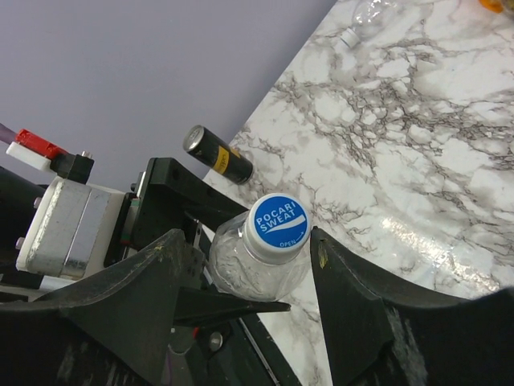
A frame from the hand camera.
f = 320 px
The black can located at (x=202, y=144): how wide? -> Probably around 2.1 inches.
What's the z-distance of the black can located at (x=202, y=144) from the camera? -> 21.7 inches.
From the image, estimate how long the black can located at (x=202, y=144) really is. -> 5.9 inches.
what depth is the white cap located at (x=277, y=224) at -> Estimated at 5.7 inches.
